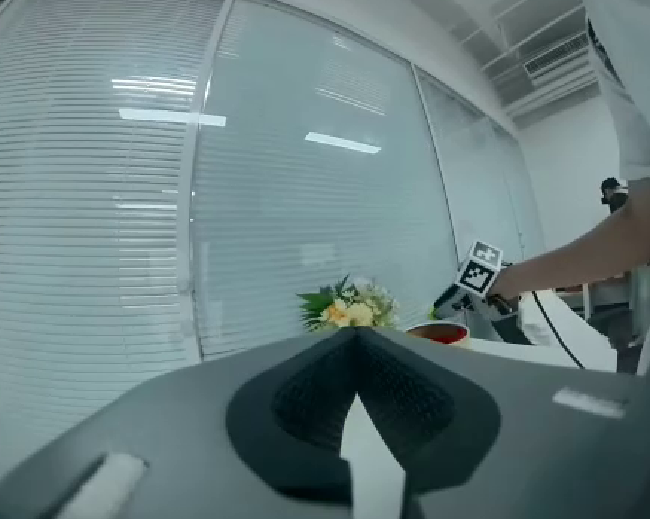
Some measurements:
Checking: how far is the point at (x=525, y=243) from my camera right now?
Roughly 157.8cm.
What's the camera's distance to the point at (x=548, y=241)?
The camera is 197.3cm from the point at (x=548, y=241).
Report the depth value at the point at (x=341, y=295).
About 53.9cm.
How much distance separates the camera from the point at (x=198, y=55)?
Close to 51.1cm.
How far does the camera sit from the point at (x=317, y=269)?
Roughly 67.6cm.
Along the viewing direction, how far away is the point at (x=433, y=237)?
92.2cm, roughly.
